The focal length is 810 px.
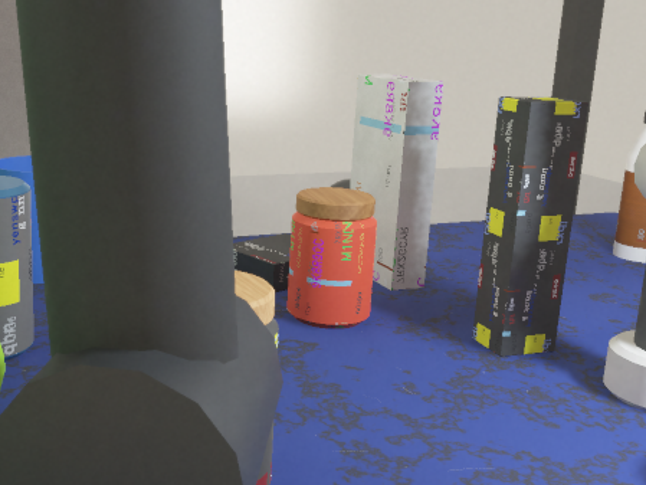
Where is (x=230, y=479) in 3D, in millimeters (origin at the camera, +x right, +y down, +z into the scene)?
(-28, 72, 248)

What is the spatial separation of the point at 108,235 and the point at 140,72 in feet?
0.167

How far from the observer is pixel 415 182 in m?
0.743

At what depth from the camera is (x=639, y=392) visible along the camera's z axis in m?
0.556

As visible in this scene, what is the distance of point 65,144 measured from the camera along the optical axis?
0.793 ft

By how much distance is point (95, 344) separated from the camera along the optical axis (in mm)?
256

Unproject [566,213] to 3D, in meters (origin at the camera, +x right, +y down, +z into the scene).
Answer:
(0.174, -0.021, 0.617)

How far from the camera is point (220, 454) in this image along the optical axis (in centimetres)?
24.6

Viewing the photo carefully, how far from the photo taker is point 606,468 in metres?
0.483

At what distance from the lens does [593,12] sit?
1.970 metres

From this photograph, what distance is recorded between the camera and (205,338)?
0.877 ft

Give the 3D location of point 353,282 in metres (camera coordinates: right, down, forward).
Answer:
(0.023, 0.031, 0.646)

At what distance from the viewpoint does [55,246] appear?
254mm
